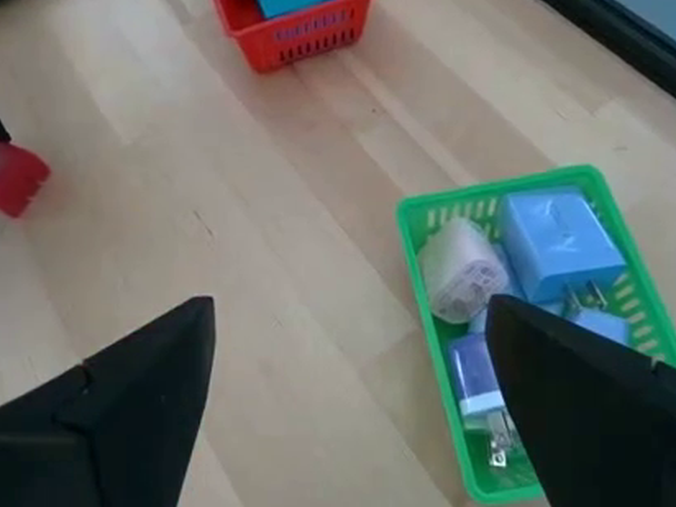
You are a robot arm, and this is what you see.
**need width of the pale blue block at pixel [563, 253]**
48 millimetres

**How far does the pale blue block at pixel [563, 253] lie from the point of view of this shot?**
269 millimetres

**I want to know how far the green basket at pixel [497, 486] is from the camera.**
232 millimetres

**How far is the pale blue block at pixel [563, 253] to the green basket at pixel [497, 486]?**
116 millimetres

